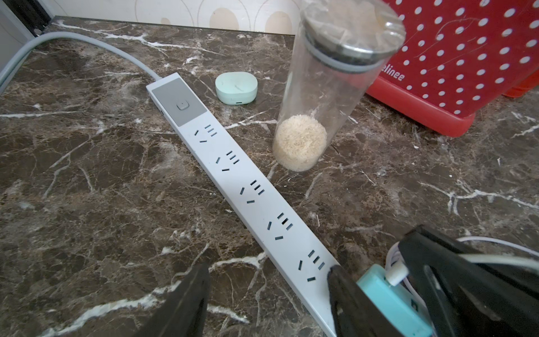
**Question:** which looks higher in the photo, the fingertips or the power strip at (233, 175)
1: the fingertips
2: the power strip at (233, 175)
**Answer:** 2

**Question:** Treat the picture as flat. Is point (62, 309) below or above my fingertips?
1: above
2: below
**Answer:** 2

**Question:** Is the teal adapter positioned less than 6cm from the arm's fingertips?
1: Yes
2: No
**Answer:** 2

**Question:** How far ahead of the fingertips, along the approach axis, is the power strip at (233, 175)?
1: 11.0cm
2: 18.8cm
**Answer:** 1

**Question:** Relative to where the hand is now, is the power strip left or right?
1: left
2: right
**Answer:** 1

